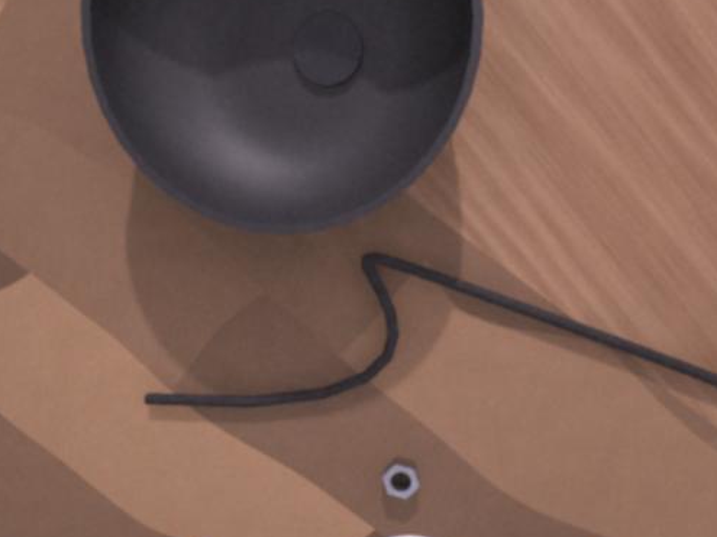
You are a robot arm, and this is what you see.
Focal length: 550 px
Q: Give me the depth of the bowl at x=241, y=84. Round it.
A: It's 20 cm away.
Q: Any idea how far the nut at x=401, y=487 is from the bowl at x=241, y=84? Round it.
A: I get 16 cm.
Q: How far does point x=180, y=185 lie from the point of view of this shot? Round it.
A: 18 cm, roughly.
